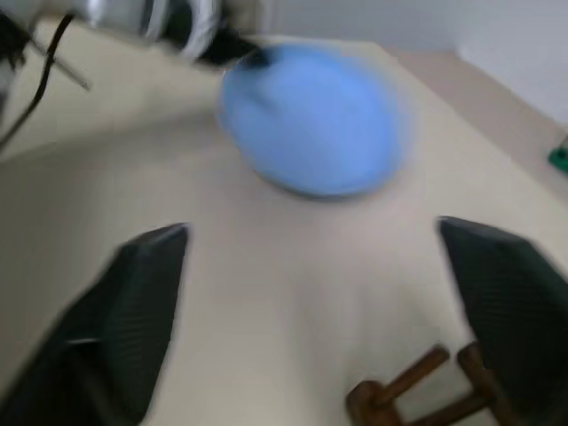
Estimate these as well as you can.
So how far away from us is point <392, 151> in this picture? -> About 15.3 in.
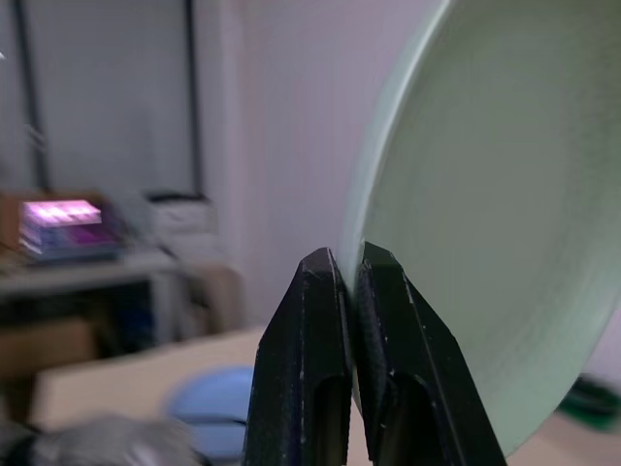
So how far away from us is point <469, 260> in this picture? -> About 5.3 in.
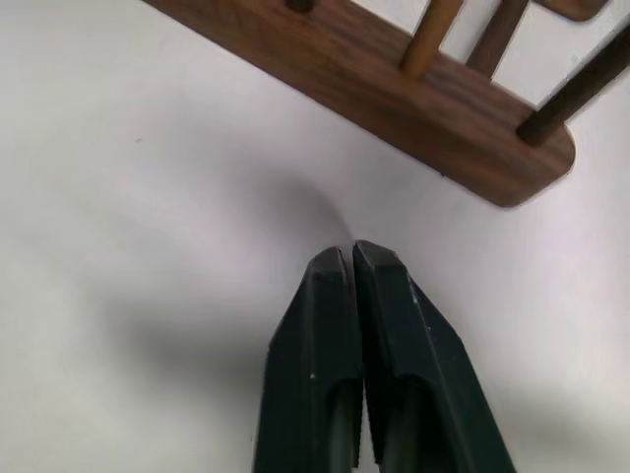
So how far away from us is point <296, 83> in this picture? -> About 4.6 in.
